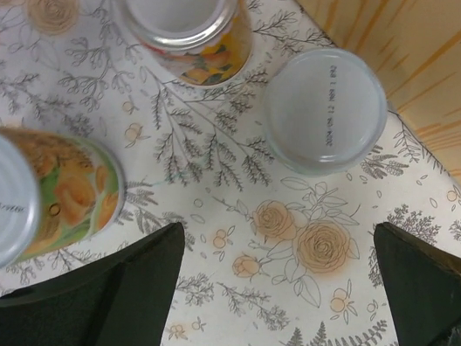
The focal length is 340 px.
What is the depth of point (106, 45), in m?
0.24
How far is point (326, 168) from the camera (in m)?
0.17
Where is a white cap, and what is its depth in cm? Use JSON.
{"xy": [326, 104], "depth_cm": 17.6}
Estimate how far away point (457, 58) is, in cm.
14.5
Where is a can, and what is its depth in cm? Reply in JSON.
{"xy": [62, 192], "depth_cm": 17.9}
